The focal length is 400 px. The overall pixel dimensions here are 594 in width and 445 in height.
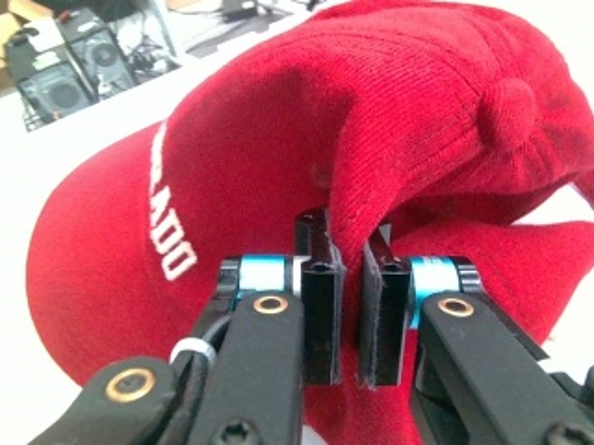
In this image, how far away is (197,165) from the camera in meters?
0.13

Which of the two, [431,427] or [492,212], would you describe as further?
[492,212]

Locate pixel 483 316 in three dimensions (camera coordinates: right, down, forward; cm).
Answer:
(3.2, 1.6, 6.9)

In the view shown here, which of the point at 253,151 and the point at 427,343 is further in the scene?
the point at 253,151

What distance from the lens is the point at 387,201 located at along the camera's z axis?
3.65 inches

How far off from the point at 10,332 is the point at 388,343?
0.24 meters

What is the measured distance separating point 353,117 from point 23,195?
32.5 cm

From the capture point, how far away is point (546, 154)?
126 millimetres

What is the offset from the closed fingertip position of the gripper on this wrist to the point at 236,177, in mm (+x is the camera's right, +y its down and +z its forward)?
(-29, -22, 13)

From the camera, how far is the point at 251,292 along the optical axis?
0.08 metres

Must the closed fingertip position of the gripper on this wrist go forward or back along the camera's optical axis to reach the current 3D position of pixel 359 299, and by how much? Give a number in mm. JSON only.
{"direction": "back", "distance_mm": 22}

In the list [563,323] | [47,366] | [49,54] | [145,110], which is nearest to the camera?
[563,323]

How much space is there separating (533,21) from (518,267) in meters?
0.30

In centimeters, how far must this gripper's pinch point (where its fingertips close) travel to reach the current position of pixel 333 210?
2.3

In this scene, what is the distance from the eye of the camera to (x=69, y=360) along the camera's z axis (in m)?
0.17

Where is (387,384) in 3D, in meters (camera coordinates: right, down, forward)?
(0.020, 0.036, 0.088)

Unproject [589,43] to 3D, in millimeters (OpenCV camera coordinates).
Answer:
(221, -135, 300)

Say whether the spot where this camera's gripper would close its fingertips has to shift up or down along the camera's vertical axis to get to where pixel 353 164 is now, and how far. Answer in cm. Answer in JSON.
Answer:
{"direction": "up", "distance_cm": 2.1}

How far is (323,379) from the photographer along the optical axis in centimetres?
8.8

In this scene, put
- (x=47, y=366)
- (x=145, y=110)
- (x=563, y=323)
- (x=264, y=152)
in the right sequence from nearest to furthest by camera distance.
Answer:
(x=264, y=152)
(x=563, y=323)
(x=47, y=366)
(x=145, y=110)

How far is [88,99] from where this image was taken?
1306mm

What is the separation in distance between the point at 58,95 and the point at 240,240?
54.73 inches

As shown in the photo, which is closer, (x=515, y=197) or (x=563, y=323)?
(x=515, y=197)

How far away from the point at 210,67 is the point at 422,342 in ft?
1.27

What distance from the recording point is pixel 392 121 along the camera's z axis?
0.09m

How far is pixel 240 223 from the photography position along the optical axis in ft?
0.44

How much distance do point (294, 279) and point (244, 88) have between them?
0.180ft
